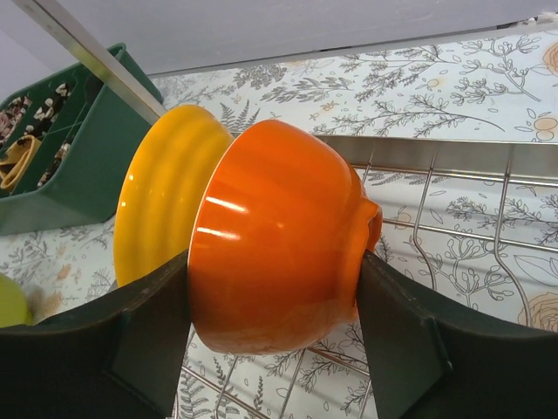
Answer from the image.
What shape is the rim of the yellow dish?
Its rim is round.

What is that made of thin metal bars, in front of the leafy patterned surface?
a wire rack

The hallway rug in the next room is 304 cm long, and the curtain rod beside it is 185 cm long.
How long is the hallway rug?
304 cm

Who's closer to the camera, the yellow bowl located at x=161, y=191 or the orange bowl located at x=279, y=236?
orange bowl

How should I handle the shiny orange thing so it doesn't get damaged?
grip it gently and don't drop it

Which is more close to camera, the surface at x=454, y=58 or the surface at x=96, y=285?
surface at x=454, y=58

